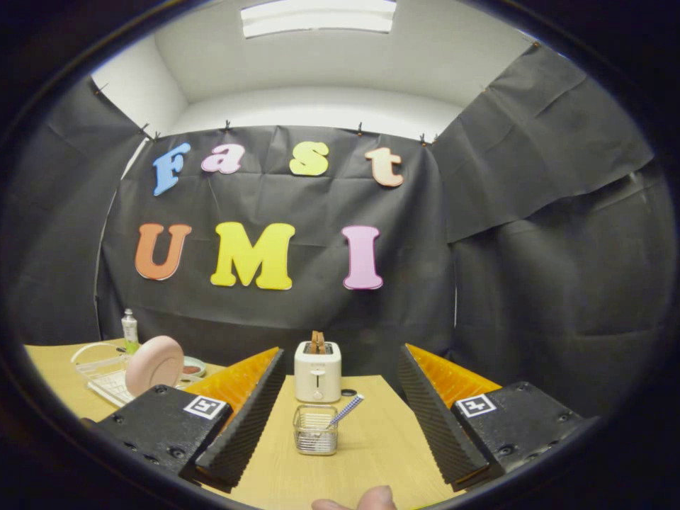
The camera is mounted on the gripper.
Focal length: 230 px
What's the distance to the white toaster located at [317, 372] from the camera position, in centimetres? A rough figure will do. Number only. 47
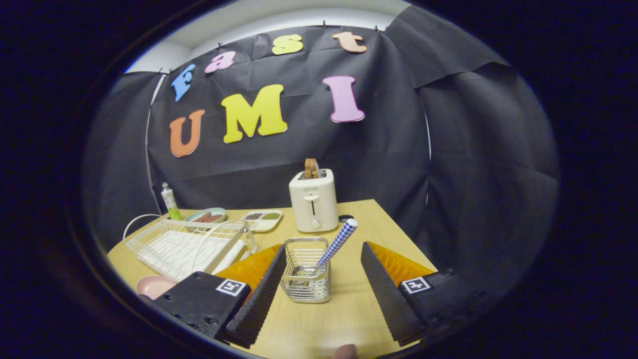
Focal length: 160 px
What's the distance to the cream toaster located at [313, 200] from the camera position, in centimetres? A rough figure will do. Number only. 38
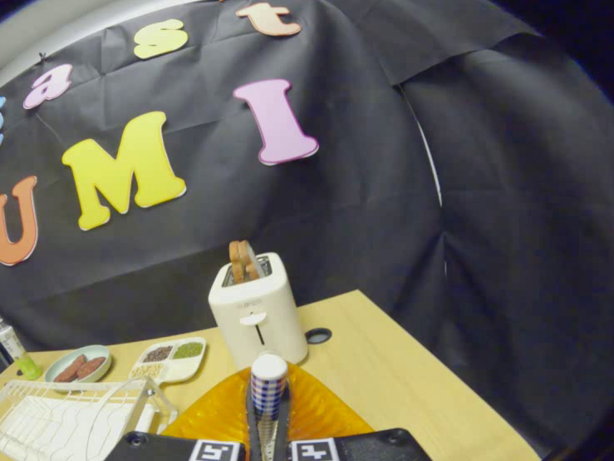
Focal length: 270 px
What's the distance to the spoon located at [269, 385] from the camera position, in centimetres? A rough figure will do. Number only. 8
